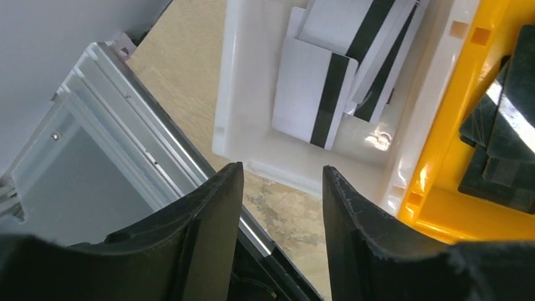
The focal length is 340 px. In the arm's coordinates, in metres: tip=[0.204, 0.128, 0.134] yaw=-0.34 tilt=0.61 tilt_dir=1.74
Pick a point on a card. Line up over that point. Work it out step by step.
Card: pixel (315, 70)
Where the gripper would land: (336, 105)
Gap right in the image: about -0.016 m
Gap up in the image: about 0.024 m
Image right, in the arm's axes = (cos(yaw), sin(yaw)) = (cos(-0.34), sin(-0.34)) = (0.943, -0.333)
Image up, in the arm's axes = (-sin(yaw), cos(yaw)) = (0.333, 0.943)
Move = gap right * image right + gap up * image up = -0.016 * (0.943, -0.333) + 0.024 * (0.333, 0.943) = (-0.007, 0.028) m
Target = tip + move = (0.204, 0.128) + (-0.007, 0.028) = (0.197, 0.156) m
Distance to move = sqrt((-0.007)^2 + 0.028^2) = 0.029 m
Lined up before the move (within 0.02 m)? 0.029 >= 0.02, so no
